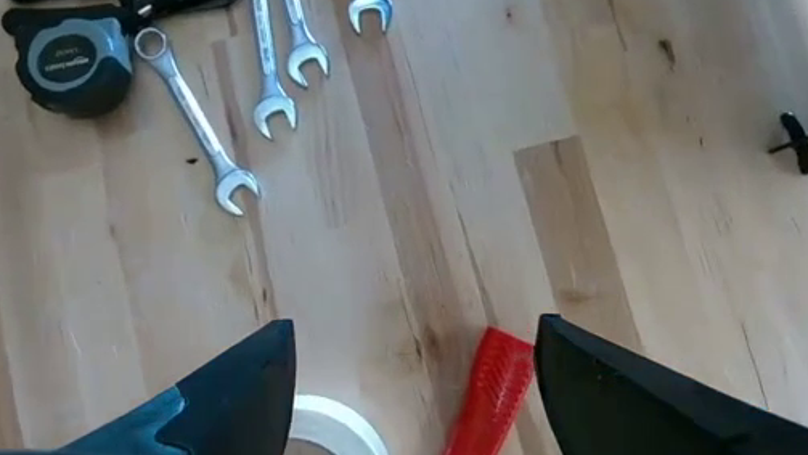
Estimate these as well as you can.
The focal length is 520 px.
- end effector approach offset of the tape roll at (330, 425): 0.141 m.
- L/R of the tape roll at (330, 425) w.r.t. gripper: Left.
- wrist frame vert delta from the gripper's centerline to the tape roll at (330, 425): Down: 0.136 m.
